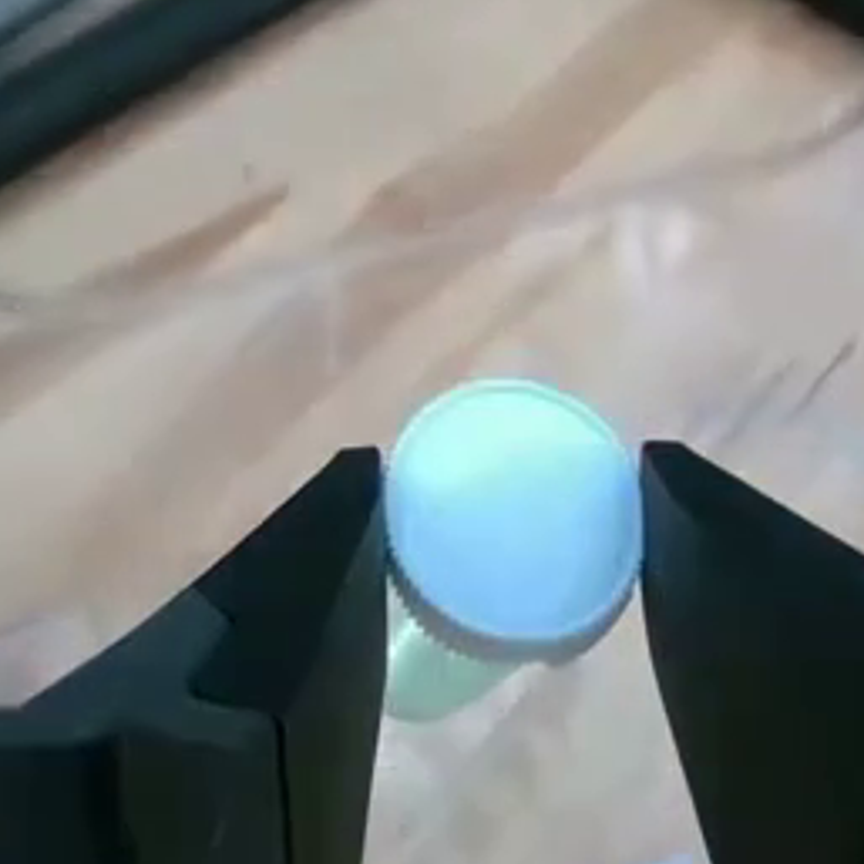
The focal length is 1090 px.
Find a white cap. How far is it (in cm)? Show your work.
Location: (505, 516)
Opposite edges: (512, 381), (512, 657)
Span in pixels = 657 - 381 = 276 px
Actual span ≈ 2.7 cm
Distance from the camera = focal length · actual span / span in pixels = 1090 · 2.7 / 276 = 10.7 cm
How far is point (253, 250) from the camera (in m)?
0.278
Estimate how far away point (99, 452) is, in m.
0.238
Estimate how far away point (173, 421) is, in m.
0.245
